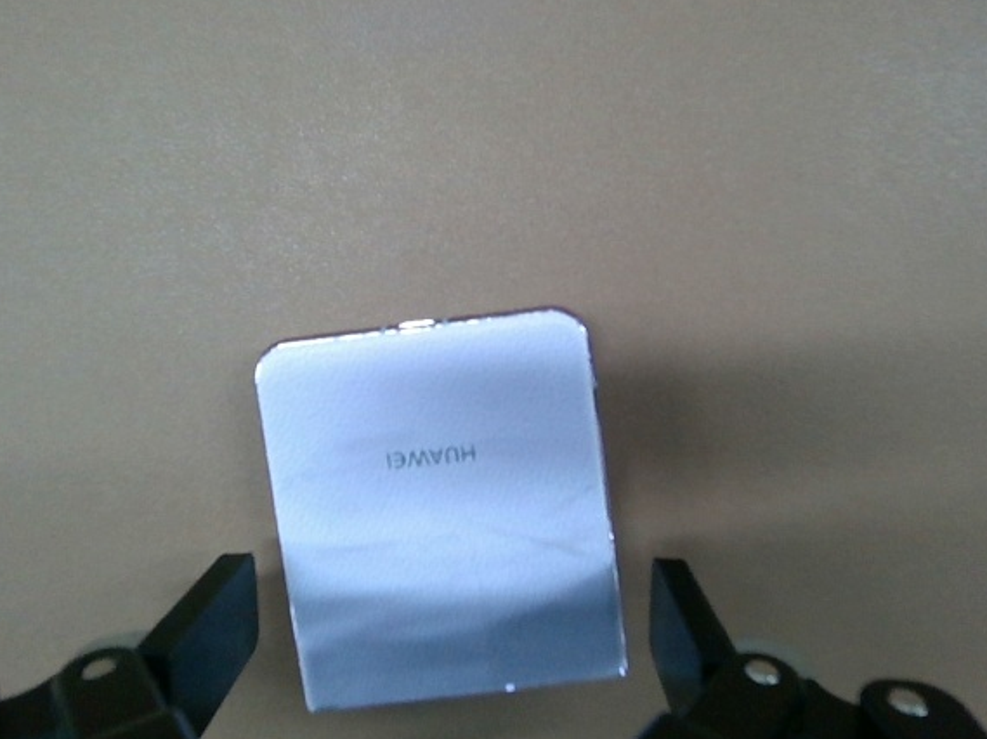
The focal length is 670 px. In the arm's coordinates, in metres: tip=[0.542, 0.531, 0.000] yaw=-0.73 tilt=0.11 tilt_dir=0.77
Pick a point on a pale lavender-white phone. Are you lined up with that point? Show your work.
Pale lavender-white phone: pixel (439, 502)
Where the gripper would land: (459, 574)
Error right in the picture ≈ -0.003 m
Error up in the picture ≈ 0.023 m
Picture right, in the arm's axes = (cos(yaw), sin(yaw)) = (cos(-0.73), sin(-0.73)) = (0.745, -0.667)
Picture up, in the arm's axes = (-sin(yaw), cos(yaw)) = (0.667, 0.745)
Move = error right × picture right + error up × picture up = -0.003 × (0.745, -0.667) + 0.023 × (0.667, 0.745) = (0.013, 0.019) m
Target = tip + move = (0.542, 0.531) + (0.013, 0.019) = (0.555, 0.550) m
Distance to move = √(0.013² + 0.019²) = 0.023 m
Lined up (within 0.02 m)? 0.023 ≥ 0.02, so no
